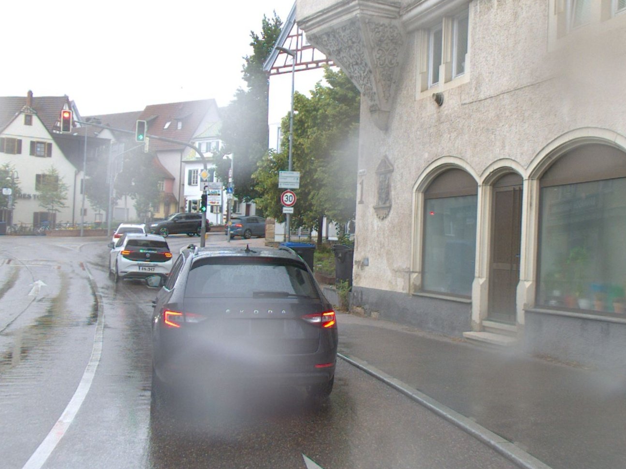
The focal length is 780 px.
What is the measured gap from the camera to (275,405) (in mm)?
6540

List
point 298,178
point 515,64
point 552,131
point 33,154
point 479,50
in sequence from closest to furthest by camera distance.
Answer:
point 552,131
point 515,64
point 479,50
point 298,178
point 33,154

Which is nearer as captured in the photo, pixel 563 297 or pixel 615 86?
pixel 615 86

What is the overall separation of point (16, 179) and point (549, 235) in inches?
2688

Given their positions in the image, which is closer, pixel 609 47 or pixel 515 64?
pixel 609 47

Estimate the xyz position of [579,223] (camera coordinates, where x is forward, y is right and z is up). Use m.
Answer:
(10.42, 3.63, 0.14)

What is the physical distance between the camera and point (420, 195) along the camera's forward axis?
46.9ft

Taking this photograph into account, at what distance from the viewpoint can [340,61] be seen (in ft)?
51.7

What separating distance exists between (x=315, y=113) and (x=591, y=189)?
84.8 ft

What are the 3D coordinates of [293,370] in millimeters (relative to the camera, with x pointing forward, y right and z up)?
(6648, -162, -1101)

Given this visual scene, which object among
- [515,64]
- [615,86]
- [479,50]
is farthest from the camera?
[479,50]

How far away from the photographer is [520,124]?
1123 cm

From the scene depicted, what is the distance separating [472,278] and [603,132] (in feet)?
13.6

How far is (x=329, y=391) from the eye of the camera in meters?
6.78

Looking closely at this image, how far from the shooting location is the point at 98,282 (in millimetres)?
24636

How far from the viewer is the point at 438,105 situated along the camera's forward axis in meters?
13.7

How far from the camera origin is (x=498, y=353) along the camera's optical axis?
10.6m

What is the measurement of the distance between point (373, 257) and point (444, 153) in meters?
3.38

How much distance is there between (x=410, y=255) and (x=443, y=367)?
5.08 meters

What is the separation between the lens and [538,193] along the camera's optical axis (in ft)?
35.7

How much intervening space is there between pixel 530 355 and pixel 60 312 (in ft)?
32.3

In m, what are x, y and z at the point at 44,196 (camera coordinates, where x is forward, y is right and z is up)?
(70.82, -23.66, 3.23)

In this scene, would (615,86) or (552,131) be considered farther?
(552,131)
